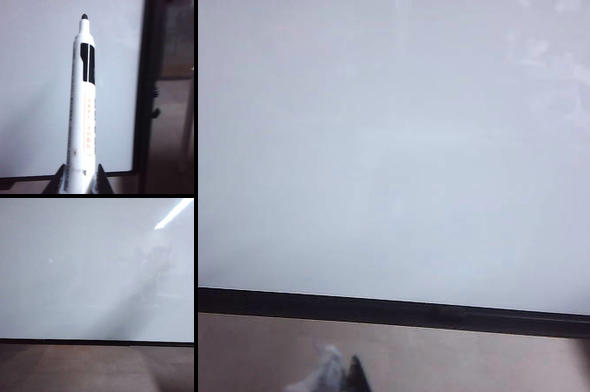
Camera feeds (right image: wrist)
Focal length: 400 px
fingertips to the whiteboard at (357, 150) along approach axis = 30.6 cm
